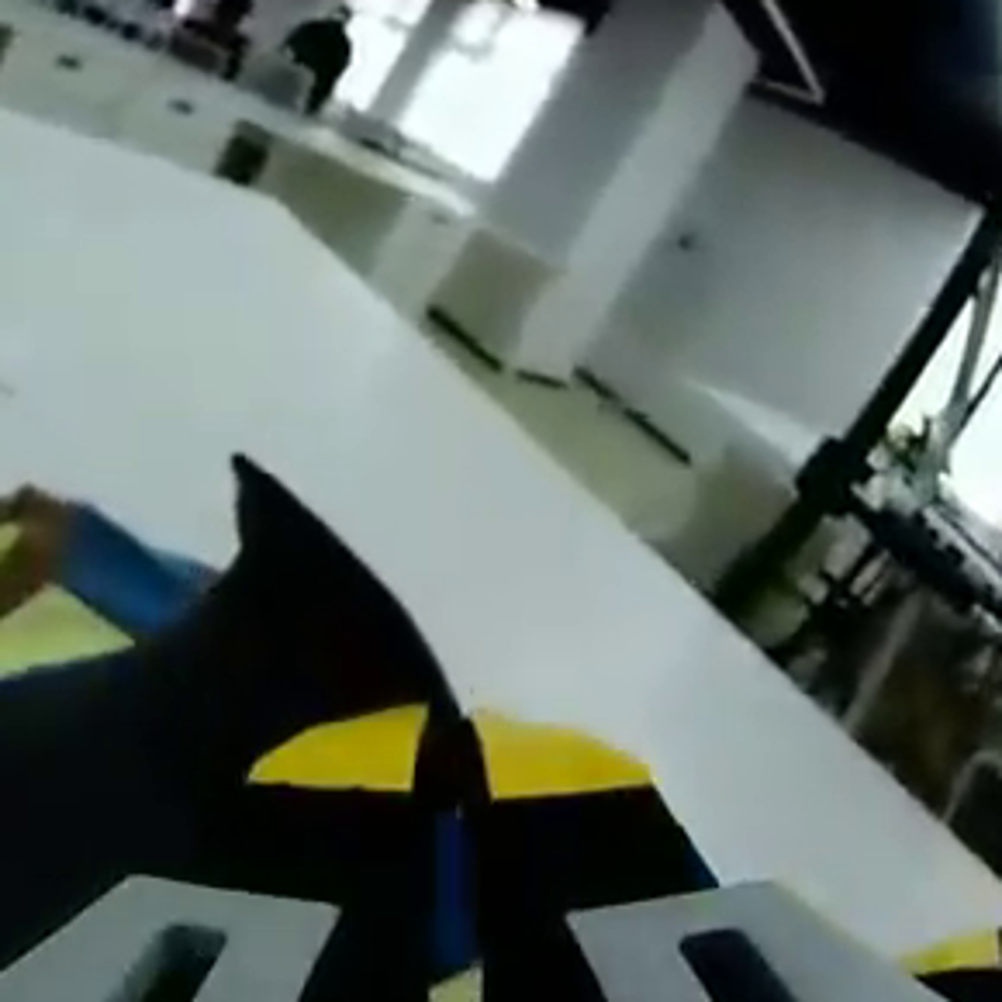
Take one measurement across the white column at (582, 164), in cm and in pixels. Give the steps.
Physical size ≈ 101.1 cm
Endpoints: (534, 136), (671, 217)
Size in pixels = √((671 - 534)² + (217 - 136)²) = 159 px
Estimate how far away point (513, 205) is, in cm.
451.7
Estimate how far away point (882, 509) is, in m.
0.543
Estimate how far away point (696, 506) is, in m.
2.124
